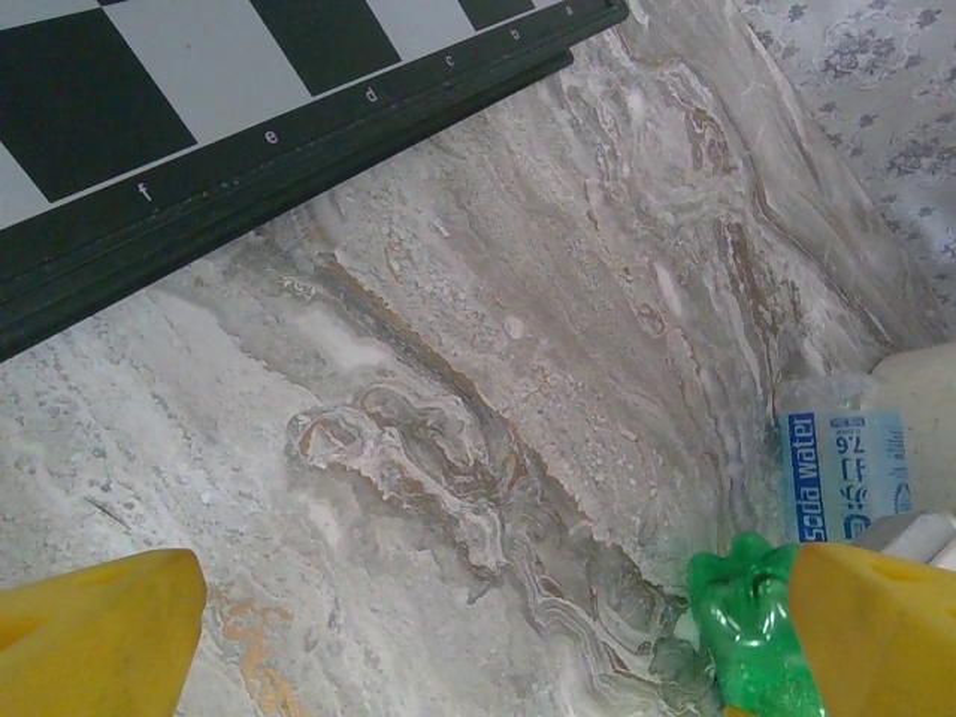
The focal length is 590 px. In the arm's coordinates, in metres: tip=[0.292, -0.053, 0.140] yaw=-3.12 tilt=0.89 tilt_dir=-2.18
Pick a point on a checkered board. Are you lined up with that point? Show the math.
Checkered board: pixel (147, 108)
Spot straight below the gripper: (272, 536)
Error right in the image ≈ -0.055 m
Error up in the image ≈ 0.112 m
Image right, in the arm's axes = (cos(yaw), sin(yaw)) = (cos(-3.12), sin(-3.12)) = (-1.000, -0.022)
Image up, in the arm's axes = (-sin(yaw), cos(yaw)) = (0.022, -1.000)
Move = error right × image right + error up × image up = -0.055 × (-1.000, -0.022) + 0.112 × (0.022, -1.000) = (0.057, -0.111) m
New position = tip + move = (0.292, -0.053) + (0.057, -0.111) = (0.349, -0.164) m
Distance to move = √(0.057² + (-0.111)²) = 0.125 m
Lined up (within 0.02 m)? 0.125 ≥ 0.02, so no
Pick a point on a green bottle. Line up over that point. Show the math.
Green bottle: pixel (738, 590)
Spot straight below the gripper: (272, 536)
Error right in the image ≈ 0.204 m
Error up in the image ≈ -0.030 m
Image right, in the arm's axes = (cos(yaw), sin(yaw)) = (cos(-3.12), sin(-3.12)) = (-1.000, -0.022)
Image up, in the arm's axes = (-sin(yaw), cos(yaw)) = (0.022, -1.000)
Move = error right × image right + error up × image up = 0.204 × (-1.000, -0.022) + (-0.030) × (0.022, -1.000) = (-0.205, 0.026) m
New position = tip + move = (0.292, -0.053) + (-0.205, 0.026) = (0.087, -0.027) m
Distance to move = √((-0.205)² + 0.026²) = 0.207 m
Lined up to begin with (within 0.02 m)? 0.207 ≥ 0.02, so no
